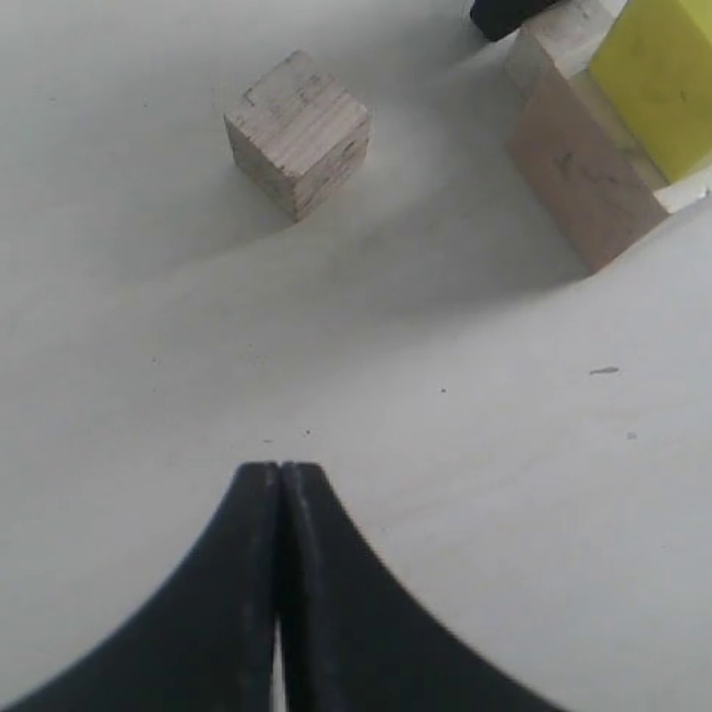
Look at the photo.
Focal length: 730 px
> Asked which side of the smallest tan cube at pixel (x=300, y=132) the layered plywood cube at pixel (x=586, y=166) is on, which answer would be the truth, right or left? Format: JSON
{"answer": "right"}
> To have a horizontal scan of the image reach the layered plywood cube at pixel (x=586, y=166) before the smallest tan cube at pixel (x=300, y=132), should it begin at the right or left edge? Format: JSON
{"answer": "right"}
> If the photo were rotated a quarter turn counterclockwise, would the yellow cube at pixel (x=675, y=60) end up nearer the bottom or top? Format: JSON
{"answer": "top"}
